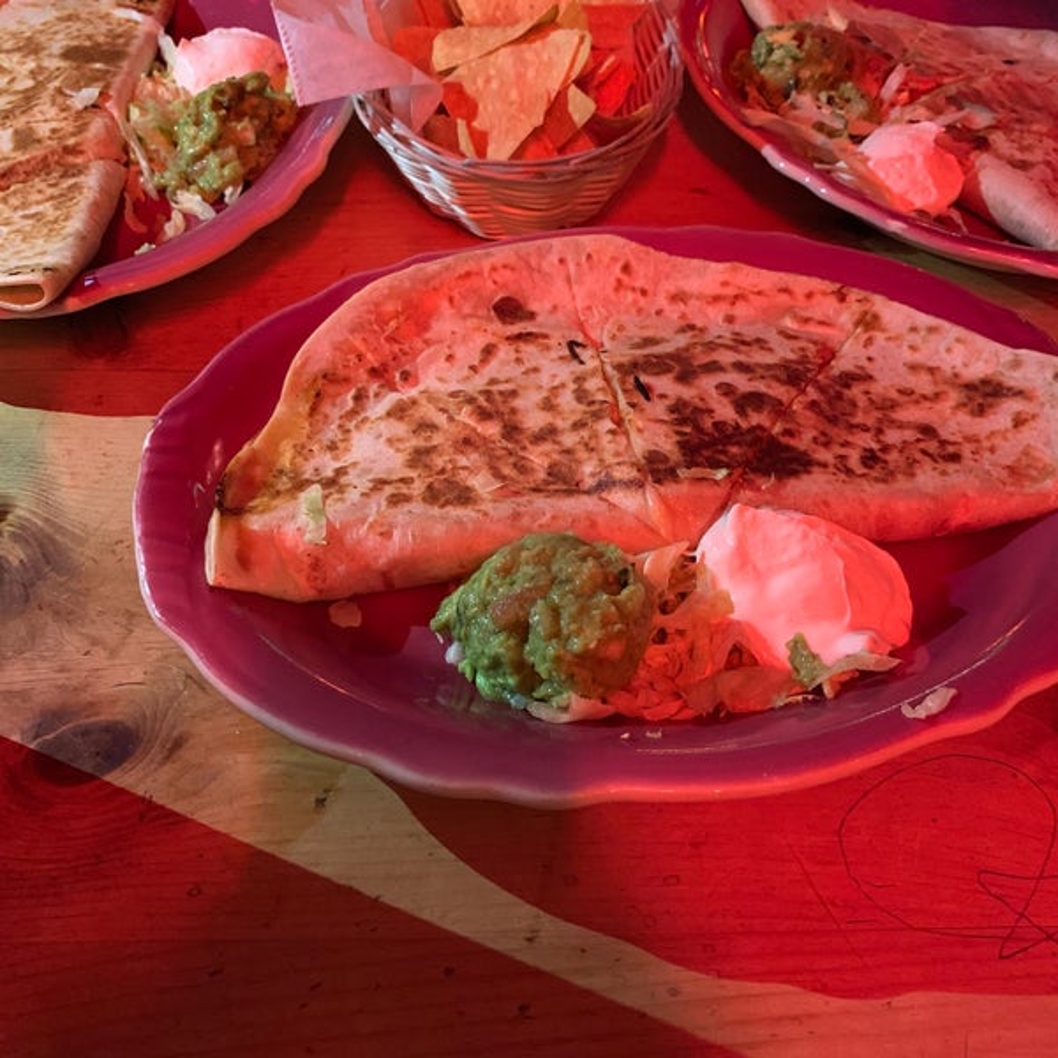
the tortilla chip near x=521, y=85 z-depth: 539 millimetres
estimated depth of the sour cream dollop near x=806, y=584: 413 millimetres
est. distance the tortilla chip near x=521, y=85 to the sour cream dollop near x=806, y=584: 239 millimetres
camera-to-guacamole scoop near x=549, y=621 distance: 392 millimetres
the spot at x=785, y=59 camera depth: 602 millimetres
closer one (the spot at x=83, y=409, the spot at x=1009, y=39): The spot at x=83, y=409
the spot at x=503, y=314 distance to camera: 492 millimetres
